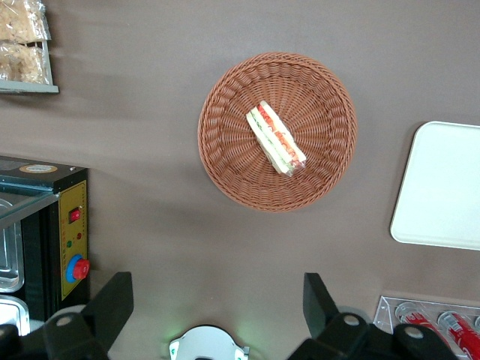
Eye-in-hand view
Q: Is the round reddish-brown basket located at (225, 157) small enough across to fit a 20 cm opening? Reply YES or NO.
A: NO
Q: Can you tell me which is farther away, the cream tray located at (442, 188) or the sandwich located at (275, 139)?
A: Between the cream tray located at (442, 188) and the sandwich located at (275, 139), the more distant from the lens is the cream tray.
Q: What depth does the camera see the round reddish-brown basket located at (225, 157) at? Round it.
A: The range from the camera to the round reddish-brown basket located at (225, 157) is 59 cm.
